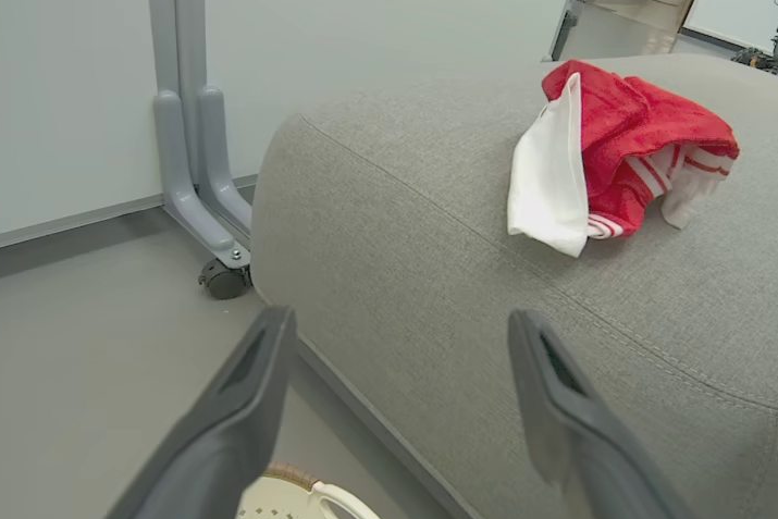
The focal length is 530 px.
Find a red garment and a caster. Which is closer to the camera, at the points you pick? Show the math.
Red garment: at (658, 143), depth ≈ 34.2 cm
Caster: at (227, 282), depth ≈ 76.6 cm
Compare the depths: 34.2 < 76.6
Closer: red garment
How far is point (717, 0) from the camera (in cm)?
337.4
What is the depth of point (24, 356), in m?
0.64
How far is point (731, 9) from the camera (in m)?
3.30
